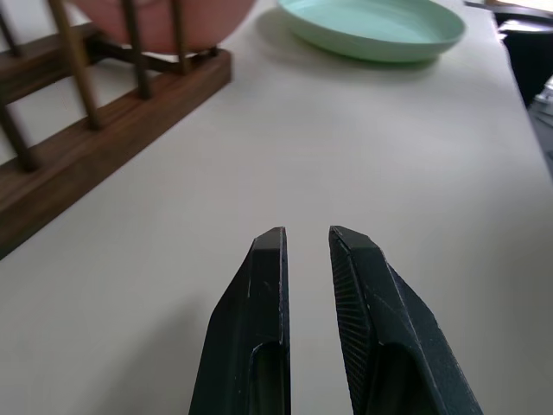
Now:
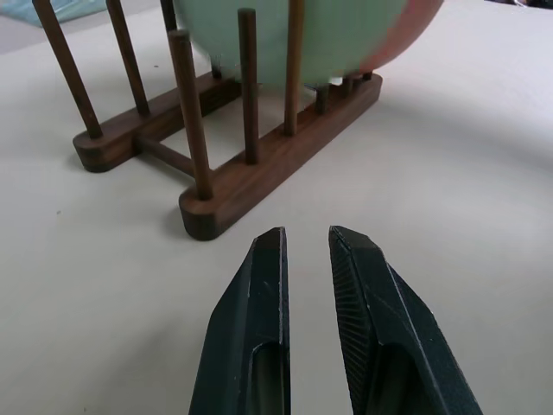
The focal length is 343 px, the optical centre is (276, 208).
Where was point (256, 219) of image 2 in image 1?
[65, 239]
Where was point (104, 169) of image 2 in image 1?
out of view
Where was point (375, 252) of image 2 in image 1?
on the gripper
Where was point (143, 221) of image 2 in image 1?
out of view
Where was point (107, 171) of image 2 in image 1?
out of view
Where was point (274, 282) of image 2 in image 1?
on the gripper
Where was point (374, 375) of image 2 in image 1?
on the gripper
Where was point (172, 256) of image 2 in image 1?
out of view
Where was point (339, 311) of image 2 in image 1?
on the gripper
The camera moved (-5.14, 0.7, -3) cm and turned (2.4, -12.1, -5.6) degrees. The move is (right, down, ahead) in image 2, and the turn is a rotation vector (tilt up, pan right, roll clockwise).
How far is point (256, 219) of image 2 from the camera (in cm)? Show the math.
Same point in image 1: (65, 239)
Lens distortion: small
With the camera's turn undone = (65, 239) rotated by (-2.4, 12.1, 5.6) degrees = (152, 234)
Shift in x = 152 - 256 = -104 px
Pixels from centre = 152 - 276 = -124 px
Depth = (focal length * move right - pixels from centre * move ahead) / shift = (343 * (-5.14) - (-124) * (-3)) / (-104) = (-1763.02 - 372) / (-104) = -2135.02 / (-104) = 20.5 cm
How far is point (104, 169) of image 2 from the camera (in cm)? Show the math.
Same point in image 1: out of view, so can't triangulate
Depth by eye ~ 22.8 cm
